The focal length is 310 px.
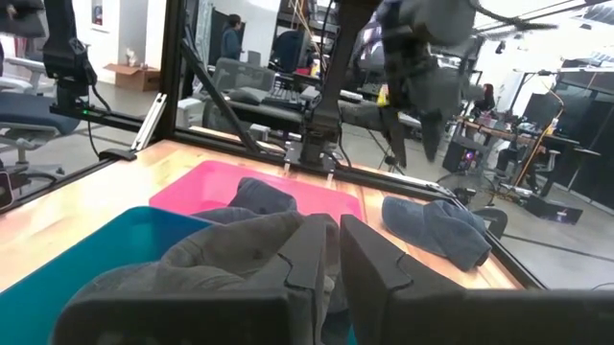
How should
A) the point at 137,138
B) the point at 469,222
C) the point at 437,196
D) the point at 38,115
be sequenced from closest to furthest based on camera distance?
the point at 469,222 < the point at 137,138 < the point at 437,196 < the point at 38,115

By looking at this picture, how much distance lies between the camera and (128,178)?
0.523m

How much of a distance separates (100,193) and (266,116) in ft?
2.196

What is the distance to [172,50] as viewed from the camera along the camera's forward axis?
68.7cm

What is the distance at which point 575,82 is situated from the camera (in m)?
3.920

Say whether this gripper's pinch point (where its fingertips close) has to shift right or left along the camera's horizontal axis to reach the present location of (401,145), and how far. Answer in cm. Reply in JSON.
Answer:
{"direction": "right", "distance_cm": 12.1}

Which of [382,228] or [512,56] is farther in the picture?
[512,56]

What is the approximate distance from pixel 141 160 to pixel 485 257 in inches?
25.36

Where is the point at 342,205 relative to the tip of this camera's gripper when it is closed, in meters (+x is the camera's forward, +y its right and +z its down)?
(0.411, 0.050, 0.034)

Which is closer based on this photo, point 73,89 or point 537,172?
point 73,89

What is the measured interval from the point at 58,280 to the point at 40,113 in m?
1.693

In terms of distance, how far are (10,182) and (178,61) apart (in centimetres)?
42.9

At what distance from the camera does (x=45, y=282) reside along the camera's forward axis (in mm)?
220

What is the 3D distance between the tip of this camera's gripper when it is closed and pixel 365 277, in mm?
31

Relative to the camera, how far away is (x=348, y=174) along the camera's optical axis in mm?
779

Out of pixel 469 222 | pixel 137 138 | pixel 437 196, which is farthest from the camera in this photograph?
pixel 437 196

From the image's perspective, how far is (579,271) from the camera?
251.4 cm

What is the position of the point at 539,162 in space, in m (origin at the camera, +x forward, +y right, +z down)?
(3.742, 2.833, -0.140)

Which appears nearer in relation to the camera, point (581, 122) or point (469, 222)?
point (469, 222)

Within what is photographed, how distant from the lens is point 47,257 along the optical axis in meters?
0.321

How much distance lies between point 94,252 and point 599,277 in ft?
11.401

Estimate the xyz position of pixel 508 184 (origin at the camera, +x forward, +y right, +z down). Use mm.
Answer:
(3824, 2508, 131)

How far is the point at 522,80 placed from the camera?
417.9 cm

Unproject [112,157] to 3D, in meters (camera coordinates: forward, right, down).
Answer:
(0.588, -0.370, -0.031)

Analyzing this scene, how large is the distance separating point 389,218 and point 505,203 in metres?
3.867

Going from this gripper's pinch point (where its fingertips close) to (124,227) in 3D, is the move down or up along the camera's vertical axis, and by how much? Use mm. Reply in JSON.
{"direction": "down", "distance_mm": 35}

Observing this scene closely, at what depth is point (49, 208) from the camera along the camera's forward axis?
0.399m
